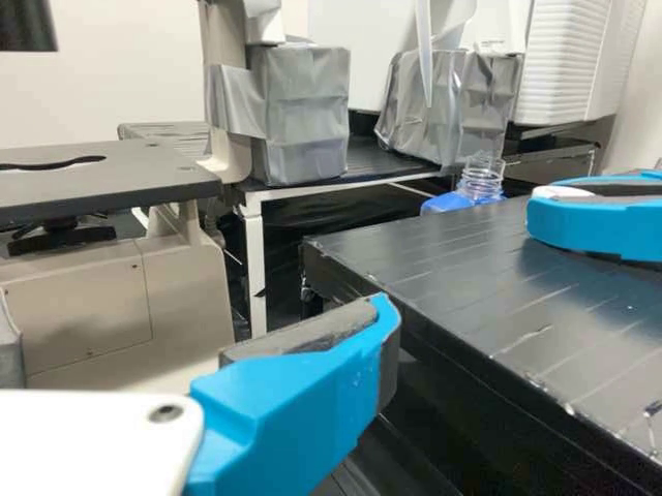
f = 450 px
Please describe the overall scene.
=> The view shows an indoor workspace with black-covered surfaces and beige equipment against pale walls. Blue and dark grey gripper fingers extend into the foreground, while objects wrapped in grey material stand in the background. A clear and blue container is partly visible beyond the edge of the black surface on the right.
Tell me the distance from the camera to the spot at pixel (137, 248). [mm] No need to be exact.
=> 337 mm.
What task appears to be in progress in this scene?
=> The gripper appears to be open and not holding anything, possibly moving among the work surfaces to reach for an item.
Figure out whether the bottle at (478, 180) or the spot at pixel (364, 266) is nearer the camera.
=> The spot at pixel (364, 266).
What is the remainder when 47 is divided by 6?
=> The remainder is 5.
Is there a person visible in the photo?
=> No, there is not.
